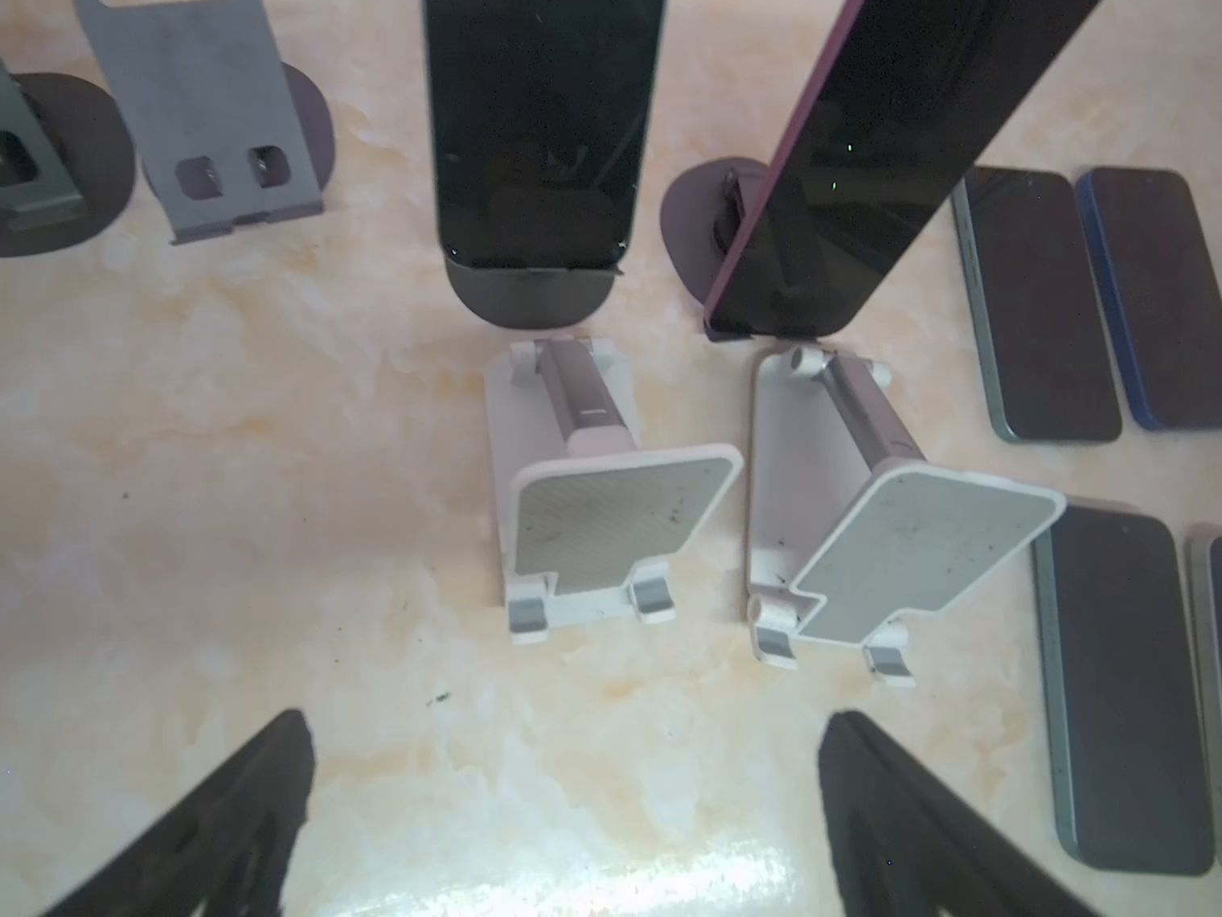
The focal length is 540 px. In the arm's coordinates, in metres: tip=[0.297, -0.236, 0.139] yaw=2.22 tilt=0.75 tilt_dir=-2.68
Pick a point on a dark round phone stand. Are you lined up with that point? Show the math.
Dark round phone stand: at (695, 195)
Spot straight below the gripper: (505, 660)
Offset right in the image ≈ 0.092 m
Offset up in the image ≈ 0.209 m
Image right, in the arm's axes = (cos(yaw), sin(yaw)) = (cos(2.22), sin(2.22)) = (-0.605, 0.797)
Image up, in the arm's axes = (-sin(yaw), cos(yaw)) = (-0.797, -0.605)
Move = offset right × image right + offset up × image up = 0.092 × (-0.605, 0.797) + 0.209 × (-0.797, -0.605) = (-0.222, -0.053) m
New position = tip + move = (0.297, -0.236) + (-0.222, -0.053) = (0.075, -0.289) m
Distance to move = √((-0.222)² + (-0.053)²) = 0.228 m
Lined up (within 0.02 m)? 0.228 ≥ 0.02, so no
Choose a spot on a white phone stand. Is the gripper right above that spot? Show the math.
White phone stand: at (604, 506)
Spot straight below the gripper: (505, 660)
Offset right in the image ≈ 0.020 m
Offset up in the image ≈ 0.046 m
Image right, in the arm's axes = (cos(yaw), sin(yaw)) = (cos(2.22), sin(2.22)) = (-0.605, 0.797)
Image up, in the arm's axes = (-sin(yaw), cos(yaw)) = (-0.797, -0.605)
Move = offset right × image right + offset up × image up = 0.020 × (-0.605, 0.797) + 0.046 × (-0.797, -0.605) = (-0.049, -0.012) m
New position = tip + move = (0.297, -0.236) + (-0.049, -0.012) = (0.248, -0.248) m
Distance to move = √((-0.049)² + (-0.012)²) = 0.050 m
Lined up (within 0.02 m)? 0.050 ≥ 0.02, so no
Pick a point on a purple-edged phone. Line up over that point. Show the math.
Purple-edged phone: at (953, 30)
Spot straight below the gripper: (505, 660)
Offset right in the image ≈ 0.113 m
Offset up in the image ≈ 0.169 m
Image right, in the arm's axes = (cos(yaw), sin(yaw)) = (cos(2.22), sin(2.22)) = (-0.605, 0.797)
Image up, in the arm's axes = (-sin(yaw), cos(yaw)) = (-0.797, -0.605)
Move = offset right × image right + offset up × image up = 0.113 × (-0.605, 0.797) + 0.169 × (-0.797, -0.605) = (-0.203, -0.012) m
New position = tip + move = (0.297, -0.236) + (-0.203, -0.012) = (0.094, -0.248) m
Distance to move = √((-0.203)² + (-0.012)²) = 0.203 m
Already lined up (within 0.02 m)? 0.203 ≥ 0.02, so no
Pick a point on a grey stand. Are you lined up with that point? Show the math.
Grey stand: at (518, 298)
Spot straight below the gripper: (505, 660)
Offset right in the image ≈ 0.002 m
Offset up in the image ≈ 0.148 m
Image right, in the arm's axes = (cos(yaw), sin(yaw)) = (cos(2.22), sin(2.22)) = (-0.605, 0.797)
Image up, in the arm's axes = (-sin(yaw), cos(yaw)) = (-0.797, -0.605)
Move = offset right × image right + offset up × image up = 0.002 × (-0.605, 0.797) + 0.148 × (-0.797, -0.605) = (-0.119, -0.088) m
New position = tip + move = (0.297, -0.236) + (-0.119, -0.088) = (0.178, -0.324) m
Distance to move = √((-0.119)² + (-0.088)²) = 0.148 m
Lined up (within 0.02 m)? 0.148 ≥ 0.02, so no
